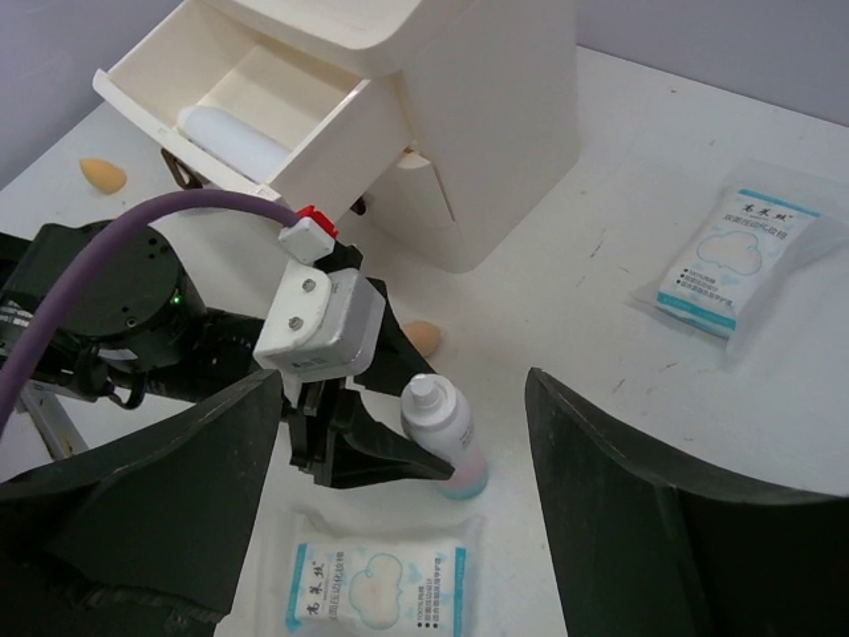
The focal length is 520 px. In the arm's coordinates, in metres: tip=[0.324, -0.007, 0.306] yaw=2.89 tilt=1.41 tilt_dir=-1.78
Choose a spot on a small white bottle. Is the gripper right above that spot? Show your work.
Small white bottle: at (438, 424)
Spot straight below the gripper: (507, 530)
Error right in the image: about -0.024 m
Error up in the image: about 0.042 m
Image right, in the arm's axes = (cos(yaw), sin(yaw)) = (cos(2.89), sin(2.89)) = (-0.969, 0.249)
Image up, in the arm's axes = (-sin(yaw), cos(yaw)) = (-0.249, -0.969)
Move = error right * image right + error up * image up = -0.024 * (-0.969, 0.249) + 0.042 * (-0.249, -0.969) = (0.013, -0.047) m
New position = tip + move = (0.324, -0.007) + (0.013, -0.047) = (0.337, -0.054) m
Distance to move = sqrt(0.013^2 + (-0.047)^2) = 0.049 m
Lined up (within 0.02 m)? 0.049 >= 0.02, so no
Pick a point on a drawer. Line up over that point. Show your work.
Drawer: at (340, 122)
Spot straight below the gripper: (507, 530)
Error right in the image: about -0.064 m
Error up in the image: about 0.206 m
Image right, in the arm's axes = (cos(yaw), sin(yaw)) = (cos(2.89), sin(2.89)) = (-0.969, 0.249)
Image up, in the arm's axes = (-sin(yaw), cos(yaw)) = (-0.249, -0.969)
Move = error right * image right + error up * image up = -0.064 * (-0.969, 0.249) + 0.206 * (-0.249, -0.969) = (0.011, -0.216) m
New position = tip + move = (0.324, -0.007) + (0.011, -0.216) = (0.335, -0.223) m
Distance to move = sqrt(0.011^2 + (-0.216)^2) = 0.216 m
Lined up before moving (within 0.02 m)? 0.216 >= 0.02, so no
